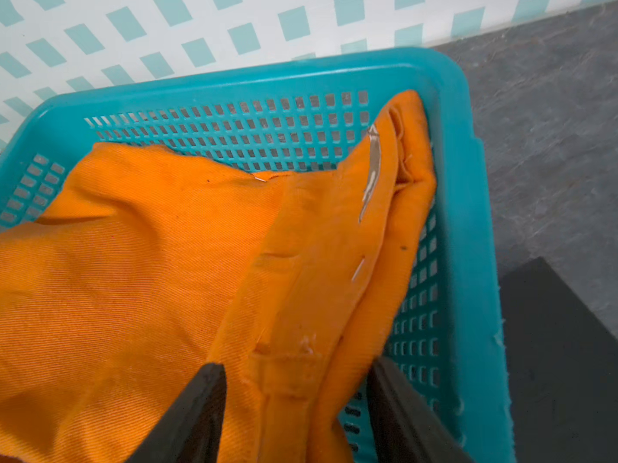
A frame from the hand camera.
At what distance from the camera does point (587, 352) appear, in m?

0.163

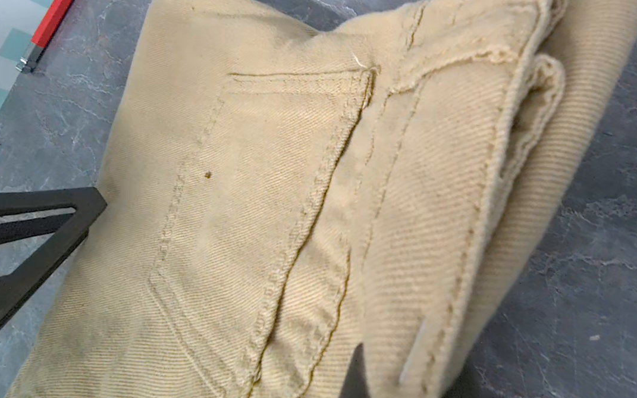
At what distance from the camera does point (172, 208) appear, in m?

0.264

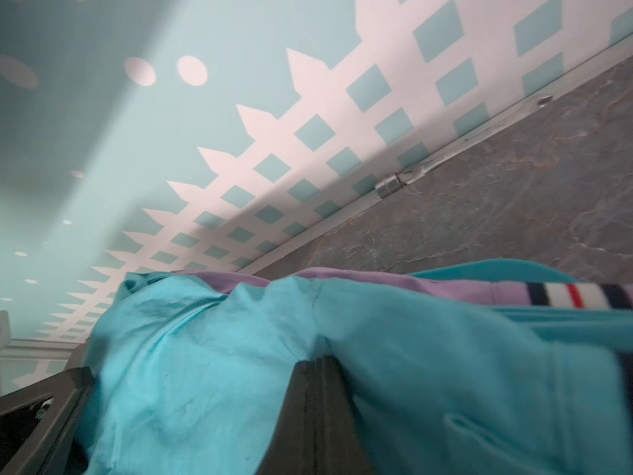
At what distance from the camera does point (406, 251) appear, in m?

0.256

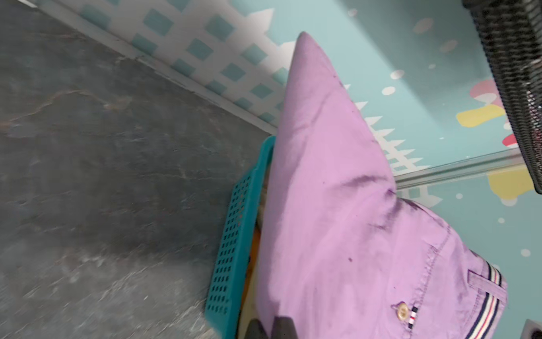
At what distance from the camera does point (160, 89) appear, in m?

0.378

